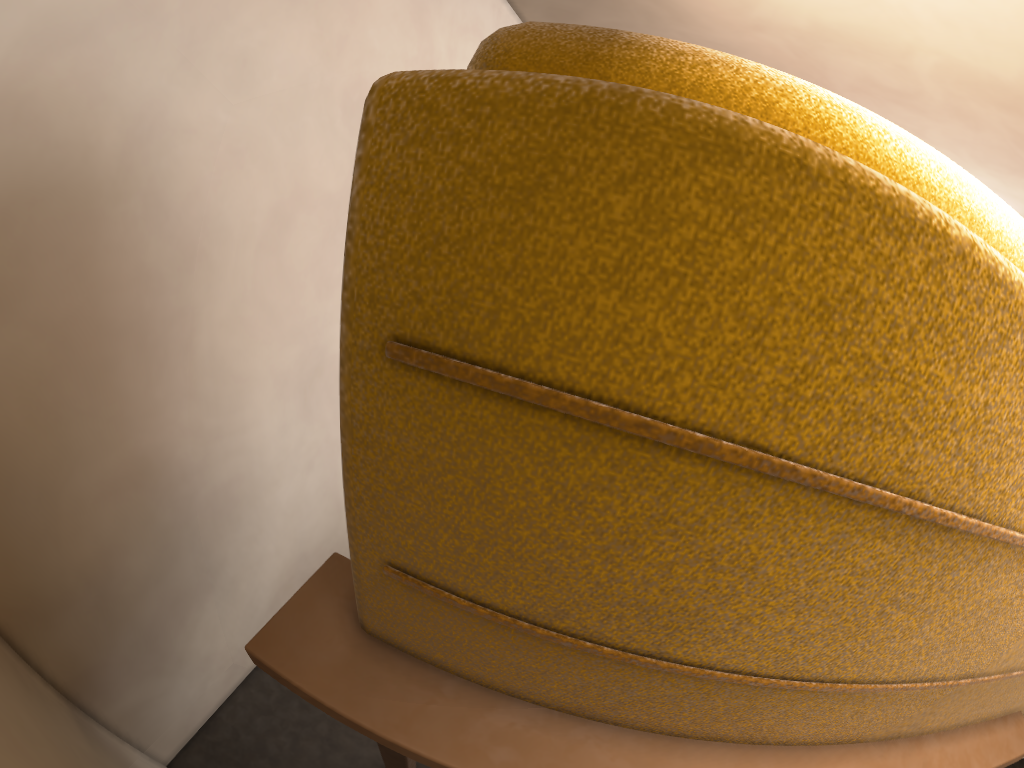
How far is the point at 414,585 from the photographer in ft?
1.165

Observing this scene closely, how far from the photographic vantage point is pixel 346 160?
3.341ft

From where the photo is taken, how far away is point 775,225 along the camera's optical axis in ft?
0.577

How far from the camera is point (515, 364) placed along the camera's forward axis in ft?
0.824

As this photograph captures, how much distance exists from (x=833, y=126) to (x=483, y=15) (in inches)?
69.38

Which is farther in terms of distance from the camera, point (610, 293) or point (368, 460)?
point (368, 460)

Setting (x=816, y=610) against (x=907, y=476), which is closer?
(x=907, y=476)

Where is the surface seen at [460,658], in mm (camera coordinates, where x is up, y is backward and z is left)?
(-316, -401, 59)

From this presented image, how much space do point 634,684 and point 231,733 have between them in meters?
1.521

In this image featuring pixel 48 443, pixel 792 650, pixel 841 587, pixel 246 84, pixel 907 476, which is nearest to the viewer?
pixel 907 476

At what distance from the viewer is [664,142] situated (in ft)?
0.590

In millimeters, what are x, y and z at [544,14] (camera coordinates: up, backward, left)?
(1877, -1503, -165)

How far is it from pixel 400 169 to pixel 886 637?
0.576 meters

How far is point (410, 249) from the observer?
246 millimetres

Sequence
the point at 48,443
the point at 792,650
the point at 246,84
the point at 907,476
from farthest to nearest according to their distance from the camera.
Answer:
the point at 246,84, the point at 48,443, the point at 792,650, the point at 907,476

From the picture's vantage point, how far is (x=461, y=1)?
1.125m

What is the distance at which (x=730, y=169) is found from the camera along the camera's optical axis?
17.4 centimetres

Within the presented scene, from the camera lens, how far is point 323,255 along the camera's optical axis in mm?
1085

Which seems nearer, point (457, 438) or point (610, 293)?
point (610, 293)

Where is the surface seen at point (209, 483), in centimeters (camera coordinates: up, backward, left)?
(-26.2, -86.4, 79.6)

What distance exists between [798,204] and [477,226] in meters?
0.182

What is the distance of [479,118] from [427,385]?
0.573ft

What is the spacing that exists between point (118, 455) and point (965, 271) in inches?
47.62
